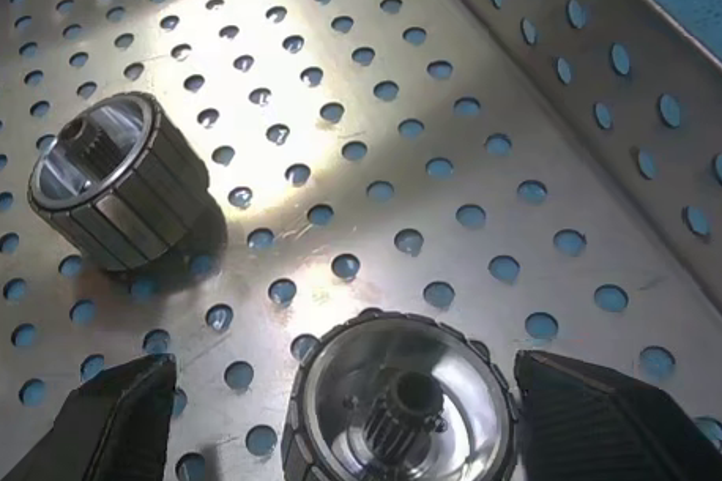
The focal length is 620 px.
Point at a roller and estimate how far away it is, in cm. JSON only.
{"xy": [402, 428], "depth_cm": 9.3}
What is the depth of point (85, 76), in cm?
18.9
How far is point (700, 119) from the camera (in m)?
0.105
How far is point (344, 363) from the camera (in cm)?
10.3
